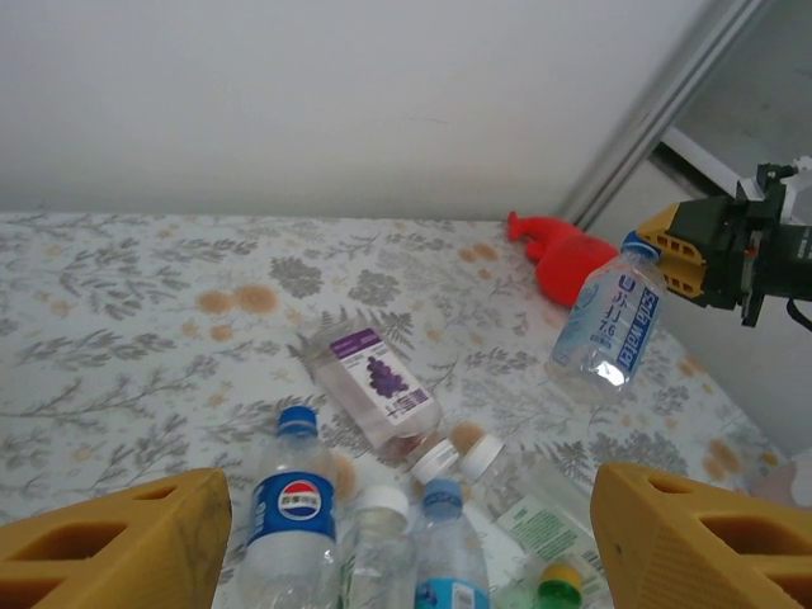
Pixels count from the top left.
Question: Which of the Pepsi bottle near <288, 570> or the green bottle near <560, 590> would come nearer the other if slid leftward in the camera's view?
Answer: the green bottle

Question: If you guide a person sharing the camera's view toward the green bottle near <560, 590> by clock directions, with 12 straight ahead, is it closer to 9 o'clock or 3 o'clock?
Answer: 3 o'clock

